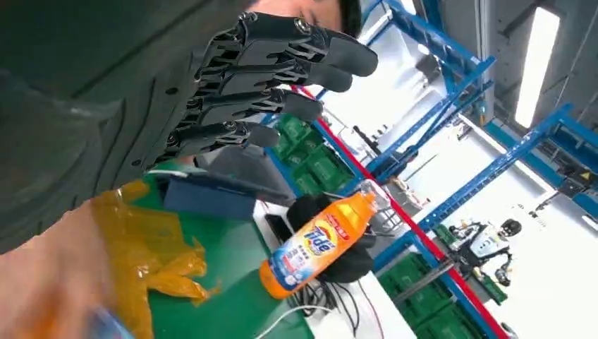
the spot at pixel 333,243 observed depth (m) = 0.486
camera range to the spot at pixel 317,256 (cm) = 48.8
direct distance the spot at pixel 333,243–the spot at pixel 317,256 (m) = 0.033
